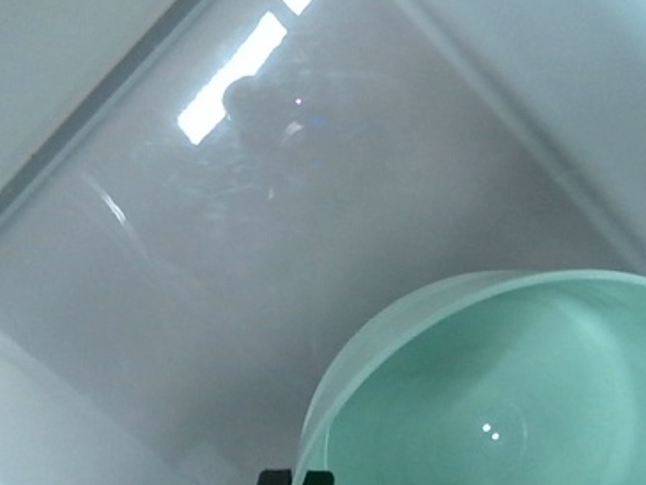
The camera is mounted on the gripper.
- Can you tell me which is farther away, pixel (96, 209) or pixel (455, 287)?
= pixel (96, 209)
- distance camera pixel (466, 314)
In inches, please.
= 8.1
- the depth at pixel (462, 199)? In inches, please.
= 8.4
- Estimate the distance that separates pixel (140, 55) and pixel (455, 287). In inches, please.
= 4.5
